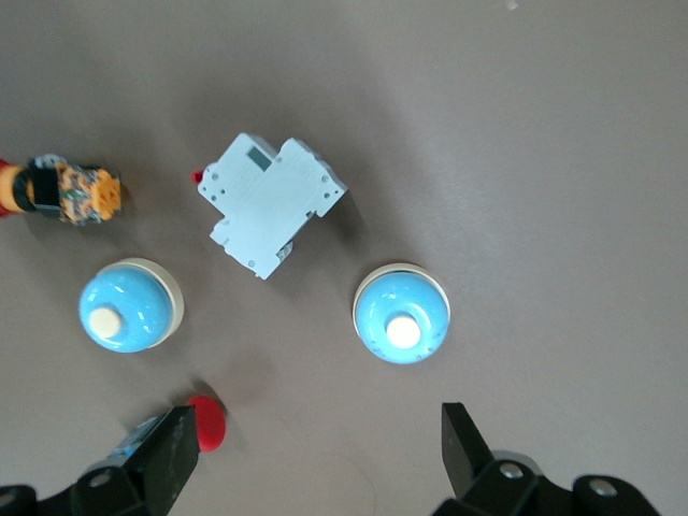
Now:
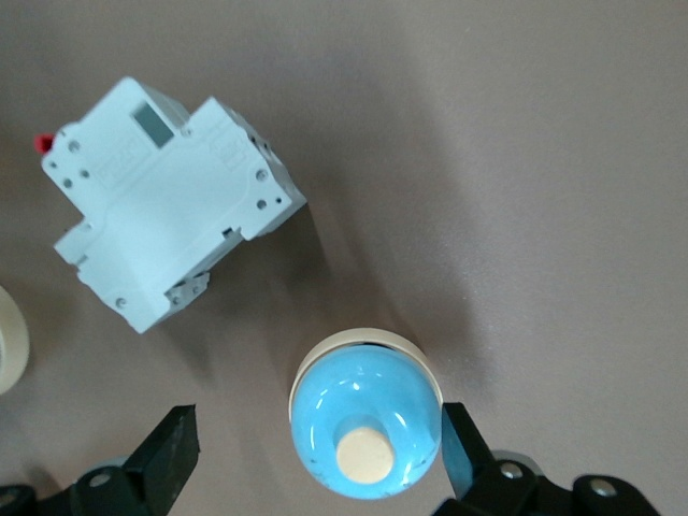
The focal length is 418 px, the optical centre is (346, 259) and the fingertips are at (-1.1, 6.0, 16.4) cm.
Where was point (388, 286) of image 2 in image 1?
[406, 235]
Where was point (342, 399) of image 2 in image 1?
[386, 304]
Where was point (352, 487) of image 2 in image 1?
[398, 352]
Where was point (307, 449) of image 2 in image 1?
[369, 336]
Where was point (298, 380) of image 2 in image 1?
[357, 299]
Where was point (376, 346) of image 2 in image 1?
[403, 272]
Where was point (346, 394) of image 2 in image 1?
[388, 301]
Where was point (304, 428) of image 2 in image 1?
[365, 325]
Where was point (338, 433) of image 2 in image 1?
[386, 322]
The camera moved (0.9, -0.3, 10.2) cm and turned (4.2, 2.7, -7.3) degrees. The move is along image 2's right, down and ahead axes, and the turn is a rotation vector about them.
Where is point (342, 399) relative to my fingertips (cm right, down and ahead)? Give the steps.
In image 1: (386, 304)
Lens distortion: small
Corrected for the turn = (386, 304) rotated by (-4.2, -2.7, 7.3) degrees = (359, 339)
Disparity in y = 339 − 399 = -60 px
Pixels from centre = 339 − 259 = 80 px
Depth = (focal length × move down − pixels from centre × move ahead) / disparity = (418 × (-0.3) − 80 × 10.2) / (-60) = (-125.4 − 816) / (-60) = -941.4 / (-60) = 15.7 cm
Right of the camera = (x − centre x) × depth / focal length = (342 − 346) × 15.7 / 418 = -0.2 cm
Down from the camera = (y − centre y) × depth / focal length = (399 − 259) × 15.7 / 418 = 5.3 cm
Offset = (right, down, depth) − fingertips = (-0.2, 5.3, 15.7) − (-1.1, 6.0, 16.4) = (0.9, -0.7, -0.7) cm
Would closing now pinch that exact spot? yes
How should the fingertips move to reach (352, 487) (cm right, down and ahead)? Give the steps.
In image 1: (398, 352)
Lens distortion: small
Corrected for the turn = (398, 352) rotated by (-4.2, -2.7, 7.3) degrees = (365, 389)
Disparity in y = 389 − 487 = -98 px
Pixels from centre = 389 − 259 = 130 px
Depth = (focal length × move down − pixels from centre × move ahead) / disparity = (418 × (-0.3) − 130 × 10.2) / (-98) = (-125.4 − 1326) / (-98) = -1451.4 / (-98) = 14.8 cm
Right of the camera = (x − centre x) × depth / focal length = (352 − 346) × 14.8 / 418 = 0.2 cm
Down from the camera = (y − centre y) × depth / focal length = (487 − 259) × 14.8 / 418 = 8.1 cm
Offset = (right, down, depth) − fingertips = (0.2, 8.1, 14.8) − (-1.1, 6.0, 16.4) = (1.3, 2.1, -1.6) cm
Would closing now pinch that exact spot? no
